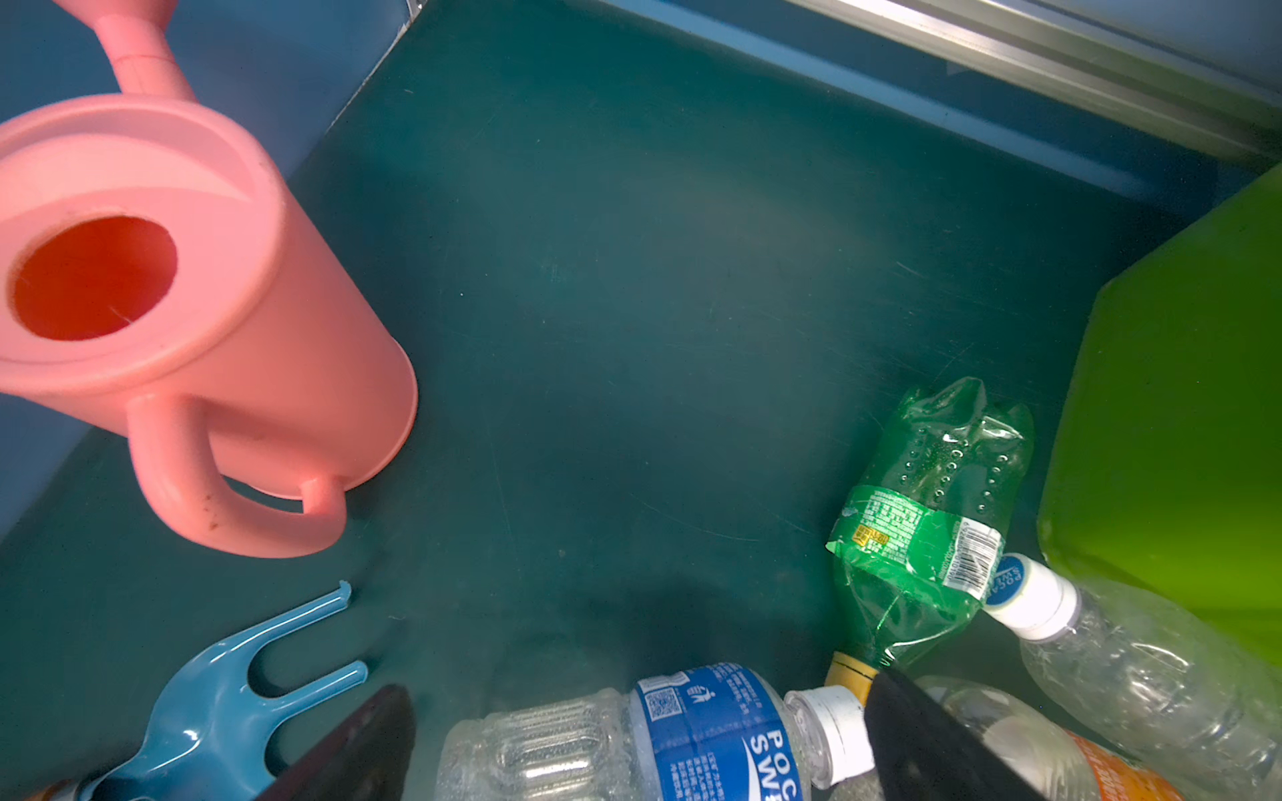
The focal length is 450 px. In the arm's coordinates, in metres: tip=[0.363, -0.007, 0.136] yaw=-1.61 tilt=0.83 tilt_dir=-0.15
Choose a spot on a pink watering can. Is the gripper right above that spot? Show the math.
Pink watering can: at (189, 324)
Spot straight below the gripper: (596, 659)
Error right in the picture ≈ -0.114 m
Error up in the picture ≈ 0.085 m
Picture right, in the arm's axes = (cos(yaw), sin(yaw)) = (cos(-1.61), sin(-1.61)) = (-0.039, -0.999)
Picture up, in the arm's axes = (-sin(yaw), cos(yaw)) = (0.999, -0.039)
Move = error right · picture right + error up · picture up = -0.114 · (-0.039, -0.999) + 0.085 · (0.999, -0.039) = (0.089, 0.111) m
Goal = tip + move = (0.363, -0.007) + (0.089, 0.111) = (0.452, 0.104) m
Distance to move = √(0.089² + 0.111²) = 0.142 m
Lined up (within 0.02 m)? 0.142 ≥ 0.02, so no
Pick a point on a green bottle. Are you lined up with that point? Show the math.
Green bottle: at (919, 532)
Spot straight below the gripper: (596, 659)
Error right in the picture ≈ 0.147 m
Error up in the picture ≈ 0.050 m
Picture right, in the arm's axes = (cos(yaw), sin(yaw)) = (cos(-1.61), sin(-1.61)) = (-0.039, -0.999)
Picture up, in the arm's axes = (-sin(yaw), cos(yaw)) = (0.999, -0.039)
Move = error right · picture right + error up · picture up = 0.147 · (-0.039, -0.999) + 0.050 · (0.999, -0.039) = (0.044, -0.149) m
Goal = tip + move = (0.363, -0.007) + (0.044, -0.149) = (0.407, -0.156) m
Distance to move = √(0.044² + (-0.149)²) = 0.155 m
Lined up (within 0.02 m)? 0.155 ≥ 0.02, so no
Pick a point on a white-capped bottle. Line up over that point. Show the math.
White-capped bottle: at (1146, 674)
Spot straight below the gripper: (596, 659)
Error right in the picture ≈ 0.218 m
Error up in the picture ≈ -0.005 m
Picture right, in the arm's axes = (cos(yaw), sin(yaw)) = (cos(-1.61), sin(-1.61)) = (-0.039, -0.999)
Picture up, in the arm's axes = (-sin(yaw), cos(yaw)) = (0.999, -0.039)
Move = error right · picture right + error up · picture up = 0.218 · (-0.039, -0.999) + (-0.005) · (0.999, -0.039) = (-0.013, -0.218) m
Goal = tip + move = (0.363, -0.007) + (-0.013, -0.218) = (0.350, -0.225) m
Distance to move = √((-0.013)² + (-0.218)²) = 0.218 m
Lined up before moving (within 0.02 m)? 0.218 ≥ 0.02, so no
